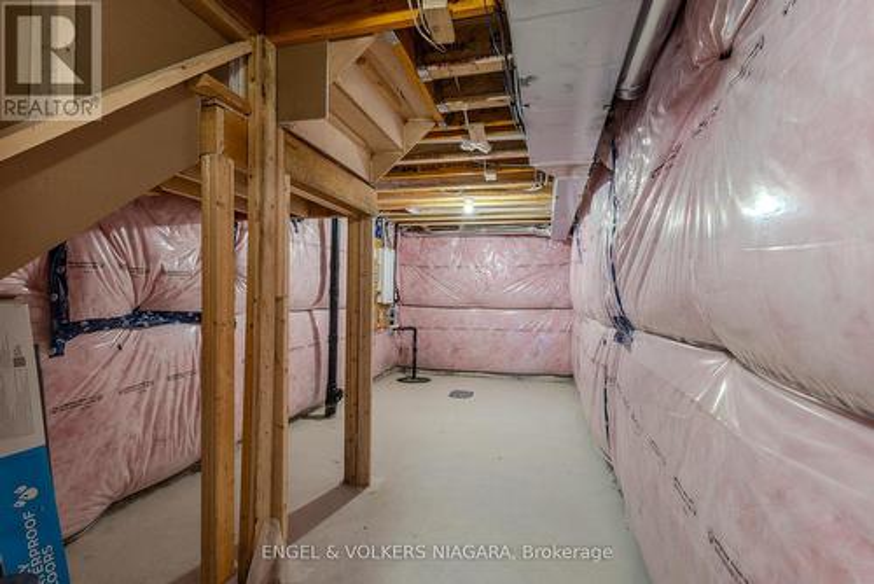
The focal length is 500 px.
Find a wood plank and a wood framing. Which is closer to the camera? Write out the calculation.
Wood plank: pixel (282, 345), depth ≈ 247.0 cm
Wood framing: pixel (357, 352), depth ≈ 330.1 cm
Depths: 247.0 < 330.1
Answer: wood plank
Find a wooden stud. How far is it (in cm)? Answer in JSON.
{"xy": [259, 299], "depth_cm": 235.4}
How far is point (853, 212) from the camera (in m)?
1.110
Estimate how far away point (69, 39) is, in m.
1.745
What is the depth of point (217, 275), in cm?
214.8
